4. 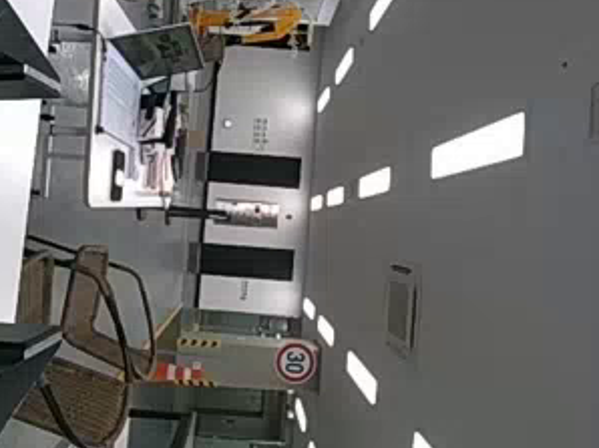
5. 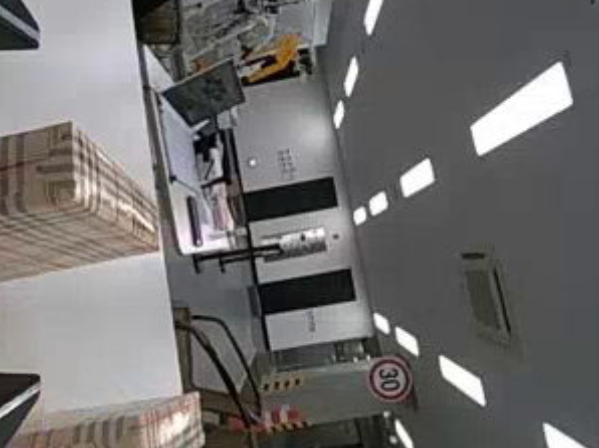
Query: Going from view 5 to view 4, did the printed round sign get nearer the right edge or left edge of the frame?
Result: Left edge
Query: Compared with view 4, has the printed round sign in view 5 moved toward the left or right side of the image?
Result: Right
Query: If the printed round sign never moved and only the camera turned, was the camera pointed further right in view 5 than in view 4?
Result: No
